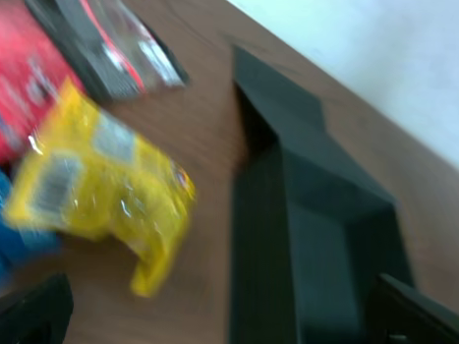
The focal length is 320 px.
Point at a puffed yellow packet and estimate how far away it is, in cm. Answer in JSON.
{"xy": [100, 186], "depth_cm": 21.2}
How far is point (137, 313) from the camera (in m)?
0.24
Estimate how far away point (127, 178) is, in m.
0.23
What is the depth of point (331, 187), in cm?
36.8
